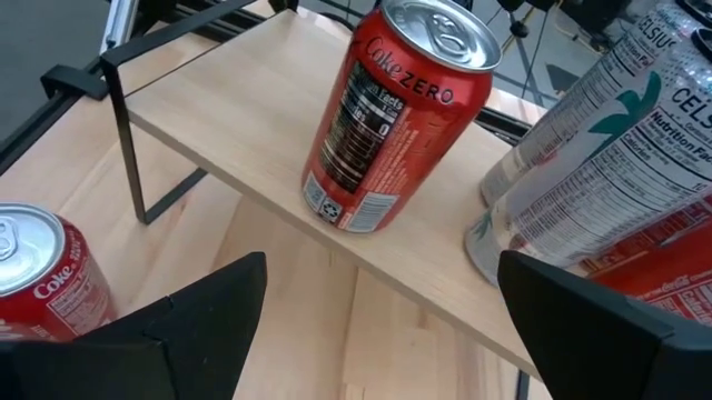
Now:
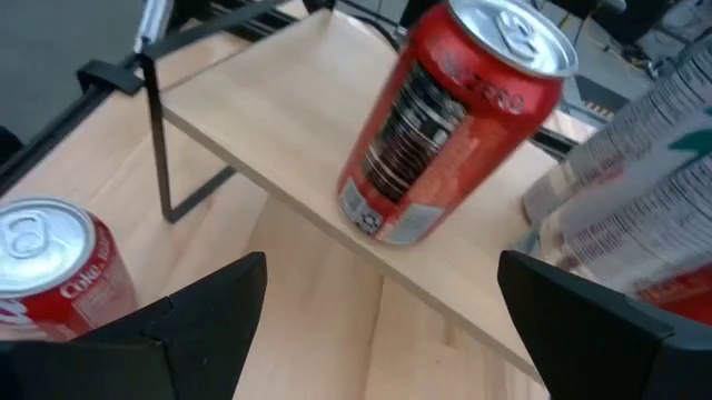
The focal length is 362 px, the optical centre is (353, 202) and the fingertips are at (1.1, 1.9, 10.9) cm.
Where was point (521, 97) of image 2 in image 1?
[450, 90]
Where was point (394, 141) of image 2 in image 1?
[345, 135]
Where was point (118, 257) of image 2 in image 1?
[91, 258]
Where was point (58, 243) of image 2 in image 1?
[28, 247]
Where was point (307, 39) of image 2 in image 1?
[270, 39]
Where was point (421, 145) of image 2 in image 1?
[368, 137]
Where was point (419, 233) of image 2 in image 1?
[378, 220]
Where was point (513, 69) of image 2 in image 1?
[441, 65]
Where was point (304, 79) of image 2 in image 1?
[268, 78]
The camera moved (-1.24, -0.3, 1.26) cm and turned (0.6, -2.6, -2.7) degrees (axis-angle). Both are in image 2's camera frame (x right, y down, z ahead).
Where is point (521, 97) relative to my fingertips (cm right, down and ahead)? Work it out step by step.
In image 1: (450, 90)
Lens distortion: small
Corrected for the turn = (450, 90) rotated by (-0.6, 2.6, 2.7) degrees = (473, 98)
Parallax in x = 473 − 521 = -48 px
Pixels from centre = 473 − 353 = 120 px
Depth = (focal length × move right − pixels from centre × move ahead) / parallax = (362 × (-1.24) − 120 × 1.26) / (-48) = (-448.88 − 151.2) / (-48) = -600.08 / (-48) = 12.5 cm
Right of the camera = (x − centre x) × depth / focal length = (521 − 353) × 12.5 / 362 = 5.8 cm
Down from the camera = (y − centre y) × depth / focal length = (97 − 202) × 12.5 / 362 = -3.6 cm
Offset = (right, down, depth) − fingertips = (5.8, -3.6, 12.5) − (1.1, 1.9, 10.9) = (4.7, -5.5, 1.6) cm
Would the fingertips close on that exact spot? no
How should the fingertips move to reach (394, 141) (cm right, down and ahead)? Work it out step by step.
In image 1: (345, 135)
Lens distortion: small
Corrected for the turn = (345, 135) rotated by (-0.6, 2.6, 2.7) degrees = (364, 139)
Parallax in x = 364 − 394 = -30 px
Pixels from centre = 364 − 353 = 11 px
Depth = (focal length × move right − pixels from centre × move ahead) / parallax = (362 × (-1.24) − 11 × 1.26) / (-30) = (-448.88 − 13.86) / (-30) = -462.74 / (-30) = 15.4 cm
Right of the camera = (x − centre x) × depth / focal length = (394 − 353) × 15.4 / 362 = 1.7 cm
Down from the camera = (y − centre y) × depth / focal length = (141 − 202) × 15.4 / 362 = -2.6 cm
Offset = (right, down, depth) − fingertips = (1.7, -2.6, 15.4) − (1.1, 1.9, 10.9) = (0.6, -4.5, 4.5) cm
Would the fingertips close on that exact spot? no
